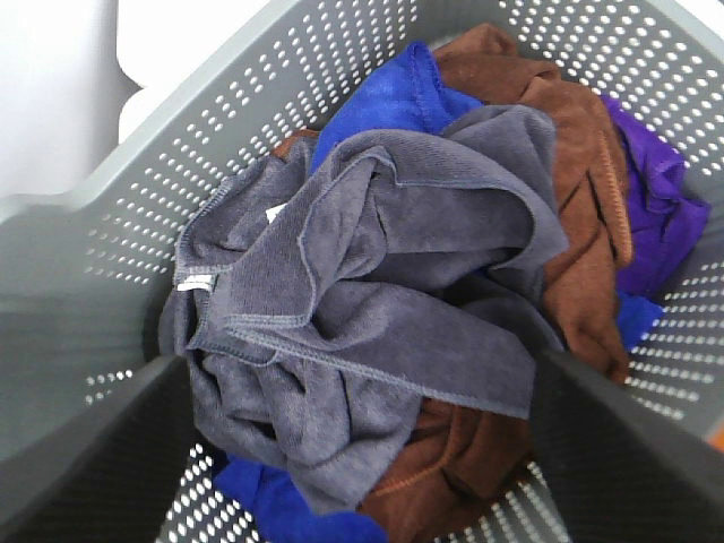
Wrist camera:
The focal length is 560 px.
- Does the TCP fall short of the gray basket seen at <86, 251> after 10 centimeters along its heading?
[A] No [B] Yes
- B
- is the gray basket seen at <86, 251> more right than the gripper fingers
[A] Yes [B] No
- B
